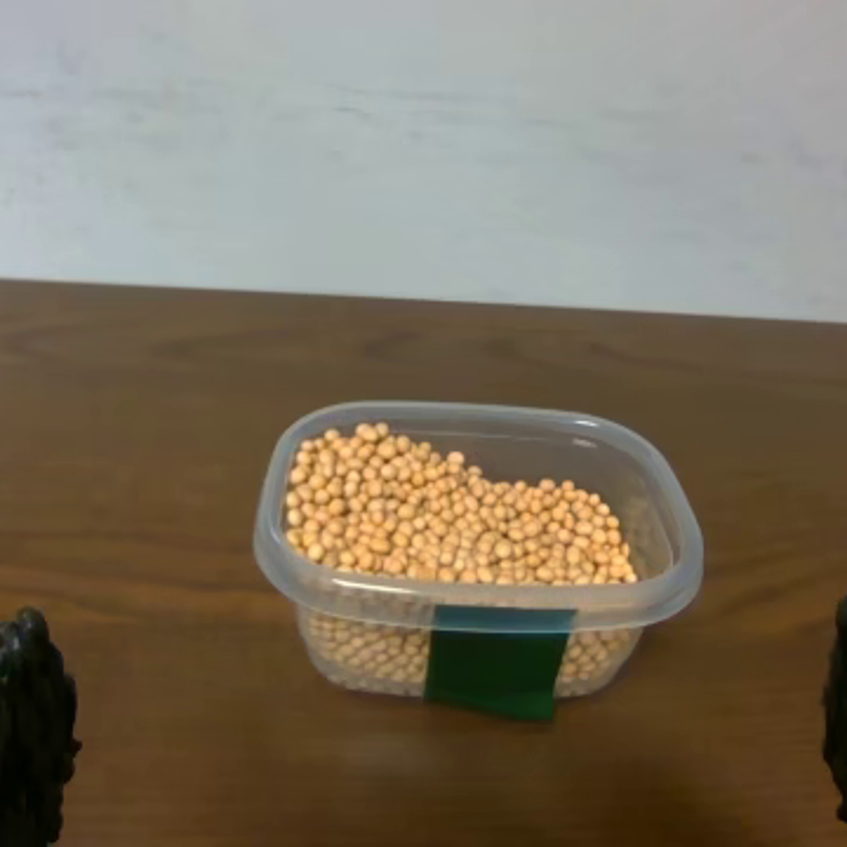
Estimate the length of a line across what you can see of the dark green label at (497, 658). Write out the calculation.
Actual size ≈ 4.6 cm
Endpoints: (432, 651), (558, 666)
Size in pixels = √((558 − 432)² + (666 − 651)²) = 127 px
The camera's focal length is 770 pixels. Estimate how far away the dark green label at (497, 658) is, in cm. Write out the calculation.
Depth = focal length × actual size / size in pixels = 770 × 4.6 / 127 = 27.9 cm
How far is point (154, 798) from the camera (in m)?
0.252
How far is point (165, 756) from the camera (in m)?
0.265
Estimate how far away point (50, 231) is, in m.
0.578
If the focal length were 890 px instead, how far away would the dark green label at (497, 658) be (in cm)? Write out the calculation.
Depth = focal length × actual size / size in pixels = 890 × 4.6 / 127 = 32.2 cm
